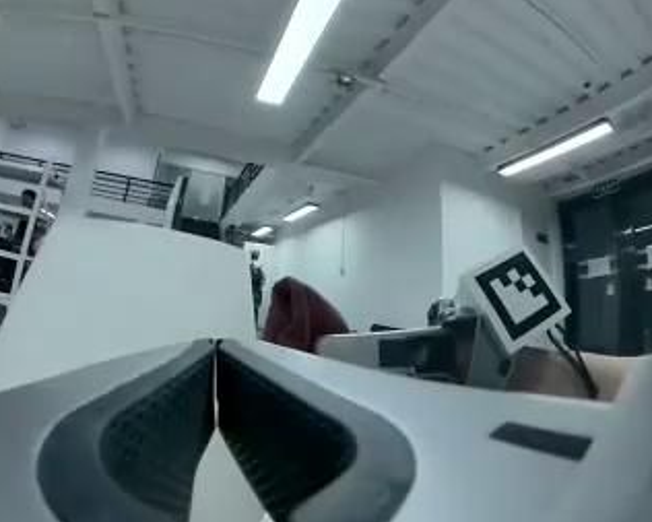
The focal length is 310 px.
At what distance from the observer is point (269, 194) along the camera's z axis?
182.84 inches

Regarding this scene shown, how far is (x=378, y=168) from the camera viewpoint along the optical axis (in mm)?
4012

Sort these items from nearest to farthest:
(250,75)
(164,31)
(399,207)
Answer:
(164,31) → (250,75) → (399,207)

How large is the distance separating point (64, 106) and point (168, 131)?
1.290 m

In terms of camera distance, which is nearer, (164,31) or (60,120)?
(164,31)

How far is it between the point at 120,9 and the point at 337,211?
3.966m

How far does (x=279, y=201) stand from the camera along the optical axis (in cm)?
477.9

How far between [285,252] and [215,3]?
15.733 ft

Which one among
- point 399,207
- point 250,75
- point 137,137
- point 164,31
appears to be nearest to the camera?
point 164,31

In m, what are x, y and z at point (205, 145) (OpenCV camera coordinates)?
(-1.293, -1.275, 3.099)

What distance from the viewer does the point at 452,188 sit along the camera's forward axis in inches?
132.34

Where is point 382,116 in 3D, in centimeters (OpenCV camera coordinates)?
(60.8, -134.6, 290.0)

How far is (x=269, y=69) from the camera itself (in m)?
1.692

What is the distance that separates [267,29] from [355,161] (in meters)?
2.233

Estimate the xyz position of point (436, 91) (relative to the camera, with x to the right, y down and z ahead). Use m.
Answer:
(1.038, -1.387, 2.545)

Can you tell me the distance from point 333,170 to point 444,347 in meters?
3.811

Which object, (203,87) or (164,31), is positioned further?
(203,87)

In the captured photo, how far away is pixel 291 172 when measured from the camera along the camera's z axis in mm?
3859

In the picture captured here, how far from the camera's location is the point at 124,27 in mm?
1552

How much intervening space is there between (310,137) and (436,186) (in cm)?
141.0

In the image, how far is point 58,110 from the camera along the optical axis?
89.50 inches

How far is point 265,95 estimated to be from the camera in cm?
197.2

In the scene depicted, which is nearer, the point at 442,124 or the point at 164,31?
the point at 164,31
